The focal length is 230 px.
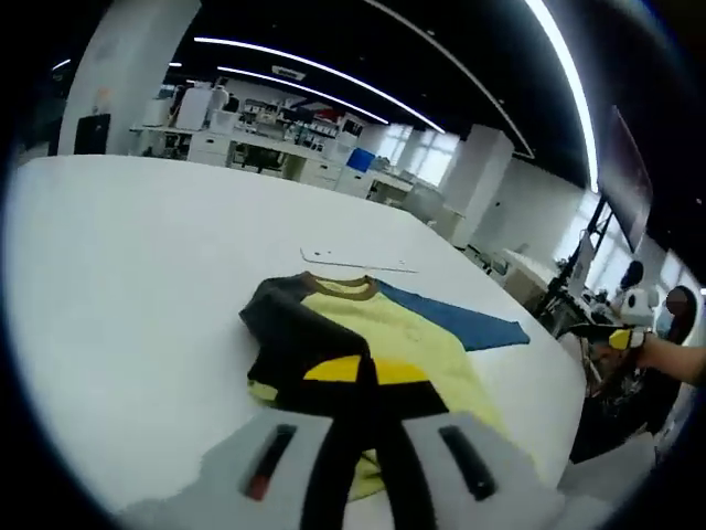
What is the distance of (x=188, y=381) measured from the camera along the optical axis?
0.15 meters

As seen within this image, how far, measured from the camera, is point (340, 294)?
0.36m

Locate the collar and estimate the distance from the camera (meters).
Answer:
(342,285), 0.390 meters

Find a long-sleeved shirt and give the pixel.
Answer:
(370, 337)

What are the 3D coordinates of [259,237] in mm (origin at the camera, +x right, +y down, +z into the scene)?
(-205, -41, 428)

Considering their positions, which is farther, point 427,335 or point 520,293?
point 520,293

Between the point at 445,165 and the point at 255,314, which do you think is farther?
the point at 445,165

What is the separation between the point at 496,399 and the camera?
0.892ft

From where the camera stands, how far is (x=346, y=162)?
2567mm

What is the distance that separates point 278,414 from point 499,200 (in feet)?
19.22

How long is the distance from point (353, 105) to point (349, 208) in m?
6.54

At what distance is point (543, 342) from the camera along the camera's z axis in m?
0.51

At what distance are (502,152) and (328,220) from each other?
475.8 centimetres

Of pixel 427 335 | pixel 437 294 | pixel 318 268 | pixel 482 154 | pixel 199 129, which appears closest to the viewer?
pixel 427 335

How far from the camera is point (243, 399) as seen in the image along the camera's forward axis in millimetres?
165

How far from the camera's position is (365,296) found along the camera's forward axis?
389 millimetres

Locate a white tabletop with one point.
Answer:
(132,287)

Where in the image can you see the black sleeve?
[292,331]

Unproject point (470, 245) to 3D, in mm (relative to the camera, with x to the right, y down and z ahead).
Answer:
(2515, -304, 5066)

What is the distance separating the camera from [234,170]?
2.517ft

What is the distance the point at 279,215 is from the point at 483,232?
539.6 cm
